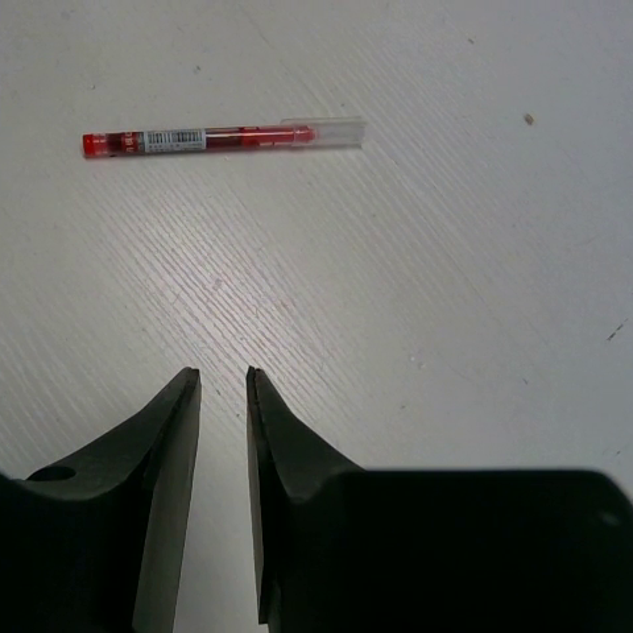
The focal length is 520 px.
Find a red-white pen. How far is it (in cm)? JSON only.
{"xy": [294, 132], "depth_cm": 26.0}
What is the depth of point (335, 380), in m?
0.25
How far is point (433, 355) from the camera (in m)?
0.26
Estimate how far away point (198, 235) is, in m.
0.25
